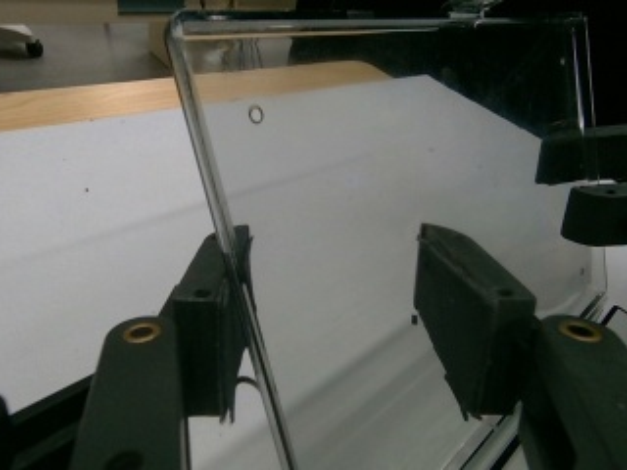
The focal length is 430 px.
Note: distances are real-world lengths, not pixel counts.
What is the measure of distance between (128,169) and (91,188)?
0.094ft

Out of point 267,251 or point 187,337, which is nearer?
point 187,337

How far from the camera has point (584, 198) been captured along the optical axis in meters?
0.16

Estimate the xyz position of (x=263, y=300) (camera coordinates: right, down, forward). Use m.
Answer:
(-0.011, 0.015, 0.094)

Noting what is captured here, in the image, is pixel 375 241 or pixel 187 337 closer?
pixel 187 337

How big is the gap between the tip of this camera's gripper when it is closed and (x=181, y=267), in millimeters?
122

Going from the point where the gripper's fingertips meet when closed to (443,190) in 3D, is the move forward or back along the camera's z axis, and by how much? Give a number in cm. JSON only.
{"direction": "forward", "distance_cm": 3.7}

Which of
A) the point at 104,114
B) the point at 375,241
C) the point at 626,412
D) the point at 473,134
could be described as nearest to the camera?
the point at 626,412

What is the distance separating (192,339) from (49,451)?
26 millimetres

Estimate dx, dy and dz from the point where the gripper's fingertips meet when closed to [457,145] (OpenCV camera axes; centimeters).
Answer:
(4.7, -3.9, 3.7)

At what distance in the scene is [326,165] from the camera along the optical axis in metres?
0.10

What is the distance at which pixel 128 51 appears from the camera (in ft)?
5.86

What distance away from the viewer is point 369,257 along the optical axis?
0.12 m

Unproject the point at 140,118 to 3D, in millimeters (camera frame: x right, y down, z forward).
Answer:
(-129, -86, 307)

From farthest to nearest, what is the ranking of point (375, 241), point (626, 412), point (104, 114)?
point (104, 114) > point (375, 241) > point (626, 412)

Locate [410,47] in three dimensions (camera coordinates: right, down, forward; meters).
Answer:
(0.026, -0.051, 0.116)

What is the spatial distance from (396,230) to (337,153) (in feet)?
0.12

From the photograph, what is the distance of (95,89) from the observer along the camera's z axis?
363mm

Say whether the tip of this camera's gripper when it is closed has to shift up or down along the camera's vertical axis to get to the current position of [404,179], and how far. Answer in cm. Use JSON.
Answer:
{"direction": "up", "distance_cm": 2.4}

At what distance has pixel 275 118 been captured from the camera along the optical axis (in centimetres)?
9.2

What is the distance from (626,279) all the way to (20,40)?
196.7 cm

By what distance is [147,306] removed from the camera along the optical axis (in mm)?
191

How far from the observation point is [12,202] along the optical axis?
0.22 meters

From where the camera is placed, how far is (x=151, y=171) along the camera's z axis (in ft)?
0.87

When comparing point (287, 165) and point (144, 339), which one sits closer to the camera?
point (144, 339)

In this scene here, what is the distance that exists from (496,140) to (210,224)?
15.3 cm

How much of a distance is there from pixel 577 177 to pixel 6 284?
0.26m
